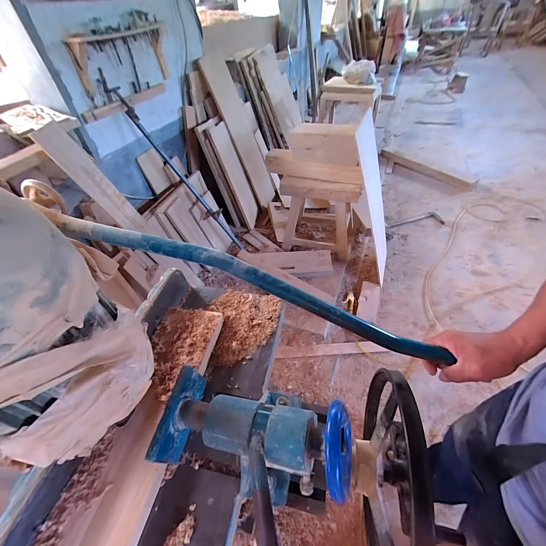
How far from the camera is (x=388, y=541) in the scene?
1.153 feet

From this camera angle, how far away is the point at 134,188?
4.651 feet

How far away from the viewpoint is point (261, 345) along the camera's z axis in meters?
0.495

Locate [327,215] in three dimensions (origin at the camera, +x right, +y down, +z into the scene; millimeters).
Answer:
(411, -427, 1974)

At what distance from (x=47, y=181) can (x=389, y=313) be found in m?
1.773

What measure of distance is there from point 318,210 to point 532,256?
56.45 inches

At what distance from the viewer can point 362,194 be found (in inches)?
70.29

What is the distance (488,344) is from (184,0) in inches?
79.85

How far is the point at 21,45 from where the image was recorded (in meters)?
0.937

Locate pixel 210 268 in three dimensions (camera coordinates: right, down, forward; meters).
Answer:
(-0.408, -0.027, 1.733)

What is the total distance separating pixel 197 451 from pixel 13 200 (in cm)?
38.3

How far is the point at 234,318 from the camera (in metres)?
0.531

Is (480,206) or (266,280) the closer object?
(266,280)

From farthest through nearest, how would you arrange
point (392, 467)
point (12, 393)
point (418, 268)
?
point (418, 268) > point (392, 467) > point (12, 393)

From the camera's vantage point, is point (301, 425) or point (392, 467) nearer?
point (301, 425)

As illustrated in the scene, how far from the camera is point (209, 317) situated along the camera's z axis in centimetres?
50.8

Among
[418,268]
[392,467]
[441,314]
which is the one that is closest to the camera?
[392,467]

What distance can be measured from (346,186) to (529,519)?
132.1 centimetres

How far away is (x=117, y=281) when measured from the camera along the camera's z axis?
3.856 feet

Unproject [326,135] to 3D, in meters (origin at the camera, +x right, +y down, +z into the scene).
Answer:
(0.263, -0.671, 1.288)

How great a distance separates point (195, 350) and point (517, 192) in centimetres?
282.3

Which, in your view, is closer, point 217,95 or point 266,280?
point 266,280

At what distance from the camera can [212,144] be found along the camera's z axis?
1.583 m
